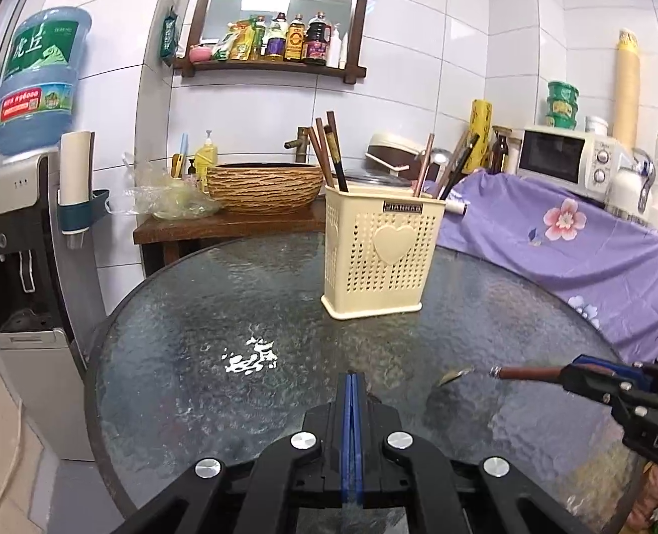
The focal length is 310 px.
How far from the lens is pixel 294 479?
0.210ft

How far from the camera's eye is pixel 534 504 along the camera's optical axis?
0.042 m

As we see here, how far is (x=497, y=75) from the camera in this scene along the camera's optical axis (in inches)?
48.18

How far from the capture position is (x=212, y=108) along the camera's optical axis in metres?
1.070

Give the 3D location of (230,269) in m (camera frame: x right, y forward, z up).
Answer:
(-0.171, 0.518, -0.001)

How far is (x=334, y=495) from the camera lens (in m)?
0.061

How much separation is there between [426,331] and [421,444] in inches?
12.50

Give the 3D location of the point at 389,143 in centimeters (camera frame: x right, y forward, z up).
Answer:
(22.6, 112.0, 48.8)

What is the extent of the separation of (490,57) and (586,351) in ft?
5.428

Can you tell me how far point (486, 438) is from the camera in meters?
0.209

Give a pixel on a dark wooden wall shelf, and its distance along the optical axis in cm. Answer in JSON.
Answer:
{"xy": [274, 68], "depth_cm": 104.3}

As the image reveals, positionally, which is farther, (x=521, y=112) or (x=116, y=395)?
(x=521, y=112)

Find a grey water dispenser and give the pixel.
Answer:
(13, 274)

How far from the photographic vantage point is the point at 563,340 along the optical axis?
0.362 meters

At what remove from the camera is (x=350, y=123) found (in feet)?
4.124

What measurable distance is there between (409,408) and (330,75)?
1.310 m

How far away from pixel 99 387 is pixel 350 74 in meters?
1.315

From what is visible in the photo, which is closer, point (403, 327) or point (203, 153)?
point (403, 327)

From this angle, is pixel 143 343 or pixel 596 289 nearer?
pixel 143 343
